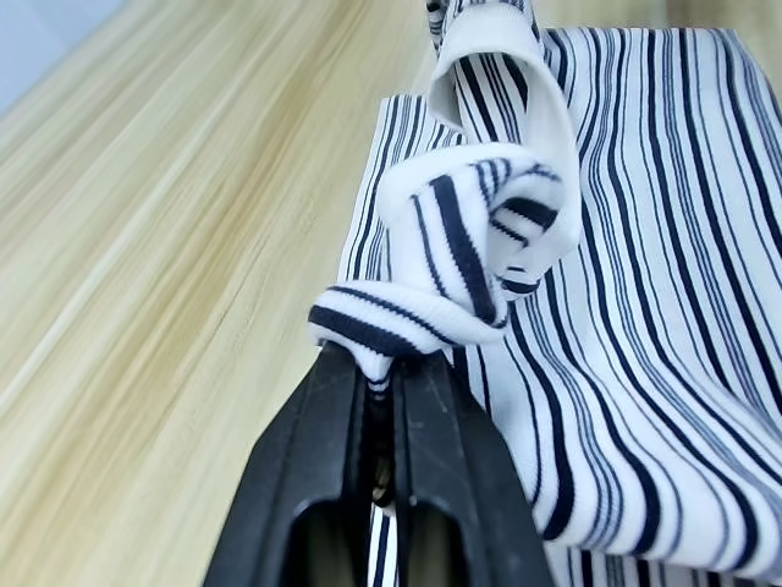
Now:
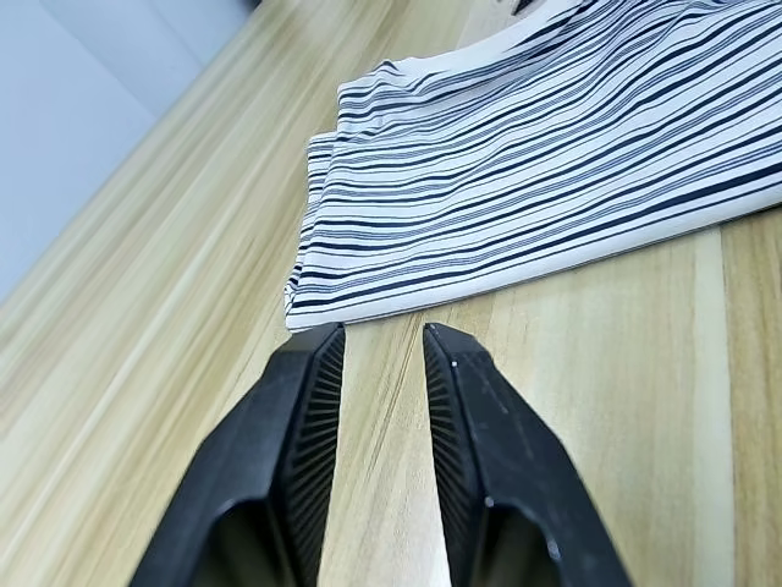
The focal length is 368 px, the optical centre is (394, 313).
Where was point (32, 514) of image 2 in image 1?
out of view
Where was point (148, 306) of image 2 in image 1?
[94, 240]
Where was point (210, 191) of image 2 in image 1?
[164, 120]
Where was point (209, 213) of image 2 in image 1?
[165, 144]
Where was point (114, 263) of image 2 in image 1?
[40, 191]
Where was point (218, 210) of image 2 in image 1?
[176, 142]
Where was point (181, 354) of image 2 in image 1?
[146, 291]
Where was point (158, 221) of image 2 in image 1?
[95, 148]
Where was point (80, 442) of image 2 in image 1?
[21, 382]
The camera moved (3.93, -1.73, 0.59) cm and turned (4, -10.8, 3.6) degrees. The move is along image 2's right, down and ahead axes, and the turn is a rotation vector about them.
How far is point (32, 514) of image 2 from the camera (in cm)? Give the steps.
Same point in image 1: out of view, so can't triangulate
Depth by eye: about 25.2 cm
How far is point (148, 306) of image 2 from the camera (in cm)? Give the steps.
Same point in image 1: (94, 240)
Lens distortion: small
With the camera's turn undone = (94, 240) rotated by (-4, 10.8, -3.6) degrees = (195, 288)
Disparity in x = 195 - 148 = 47 px
Pixels from centre = 195 - 394 = -199 px
Depth = (focal length * move right - pixels from centre * move ahead) / disparity = (368 * 3.93 - (-199) * 0.59) / 47 = (1446.24 - (-117.41)) / 47 = 1563.65 / 47 = 33.3 cm
